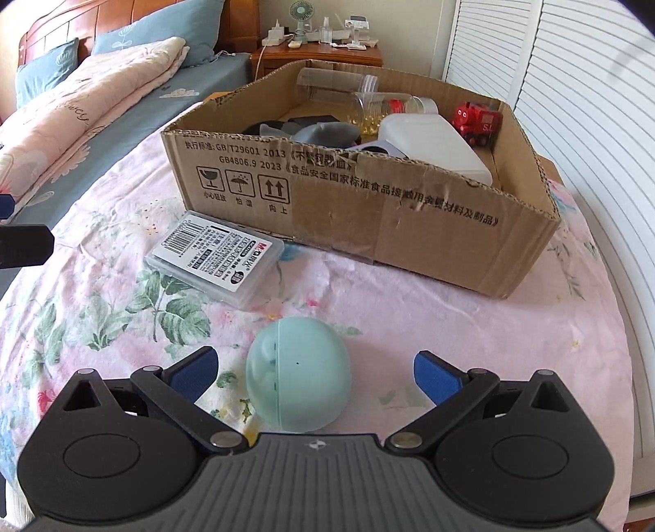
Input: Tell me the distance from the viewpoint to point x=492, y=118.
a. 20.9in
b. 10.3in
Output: b
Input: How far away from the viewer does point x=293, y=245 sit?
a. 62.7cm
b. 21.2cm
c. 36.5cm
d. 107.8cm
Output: b
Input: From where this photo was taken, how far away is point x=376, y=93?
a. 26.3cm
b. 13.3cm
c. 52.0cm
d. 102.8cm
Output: a
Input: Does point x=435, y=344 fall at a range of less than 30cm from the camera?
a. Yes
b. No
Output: a
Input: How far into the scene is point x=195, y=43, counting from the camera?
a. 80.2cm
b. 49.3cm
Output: a
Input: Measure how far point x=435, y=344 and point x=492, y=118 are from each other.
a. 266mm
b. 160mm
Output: a
